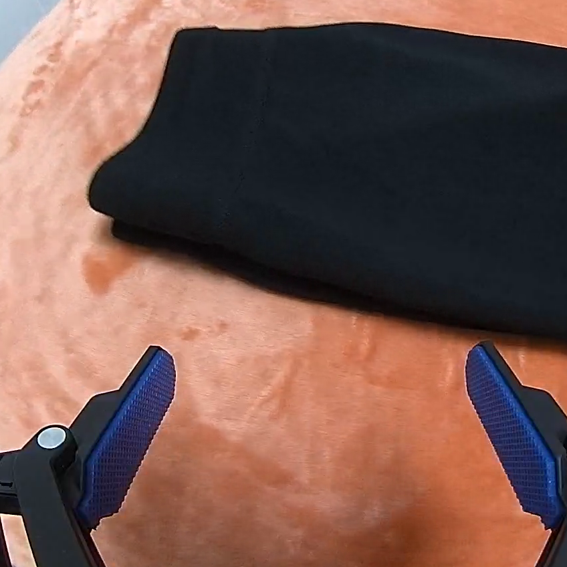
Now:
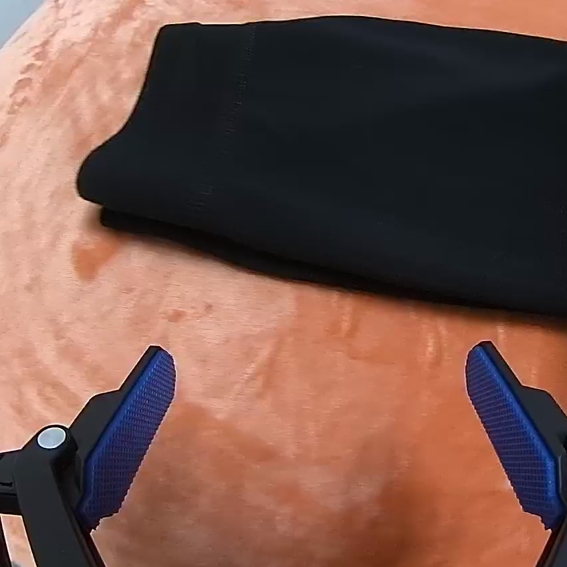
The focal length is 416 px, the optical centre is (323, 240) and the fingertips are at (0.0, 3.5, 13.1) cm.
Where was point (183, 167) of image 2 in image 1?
[199, 180]
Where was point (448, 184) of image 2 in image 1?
[472, 203]
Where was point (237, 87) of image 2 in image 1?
[256, 95]
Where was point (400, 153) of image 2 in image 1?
[424, 169]
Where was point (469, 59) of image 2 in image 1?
[495, 70]
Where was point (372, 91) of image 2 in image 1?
[396, 103]
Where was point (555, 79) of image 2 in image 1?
out of view
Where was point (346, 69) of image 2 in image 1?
[369, 79]
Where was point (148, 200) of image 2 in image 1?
[162, 214]
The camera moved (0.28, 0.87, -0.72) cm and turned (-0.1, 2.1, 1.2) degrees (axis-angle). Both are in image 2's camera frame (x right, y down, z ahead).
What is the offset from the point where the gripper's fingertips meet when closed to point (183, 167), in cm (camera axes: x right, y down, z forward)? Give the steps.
In image 1: (199, 180)
Lens distortion: too large to triangulate
Depth ≈ 20.3 cm
Right of the camera ≈ -7.2 cm
Down from the camera ≈ -3.8 cm
From the fingertips = (right, down, depth) - fingertips = (-7.2, -3.8, 20.3) - (0.0, 3.5, 13.1) = (-7.2, -7.3, 7.2) cm
Would the fingertips close on that exact spot? no
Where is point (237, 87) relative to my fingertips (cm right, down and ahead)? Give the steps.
In image 1: (256, 95)
Lens distortion: small
With the camera's turn undone = (256, 95) rotated by (0.1, -2.1, -1.2) degrees = (237, 95)
Shift in y = 95 - 87 = 8 px, too small to triangulate
Depth ≈ 24.0 cm
Right of the camera ≈ -5.3 cm
Down from the camera ≈ -9.4 cm
From the fingertips = (right, down, depth) - fingertips = (-5.3, -9.4, 24.0) - (0.0, 3.5, 13.1) = (-5.3, -12.9, 10.9) cm
Would the fingertips close on that exact spot? no
